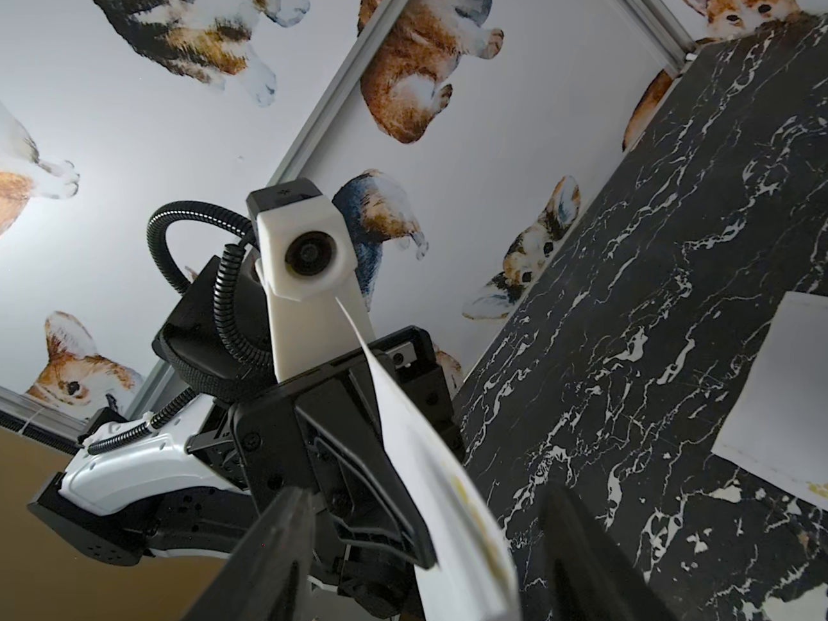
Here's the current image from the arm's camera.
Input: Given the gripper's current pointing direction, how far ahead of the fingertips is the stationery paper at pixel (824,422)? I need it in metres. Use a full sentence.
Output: Counting only the direction the gripper points, the stationery paper at pixel (824,422) is ahead of the jaw tips by 0.159 m.
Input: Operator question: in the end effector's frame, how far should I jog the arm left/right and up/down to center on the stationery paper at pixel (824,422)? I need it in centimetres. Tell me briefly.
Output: You'd move 27.3 cm right and 13.8 cm down.
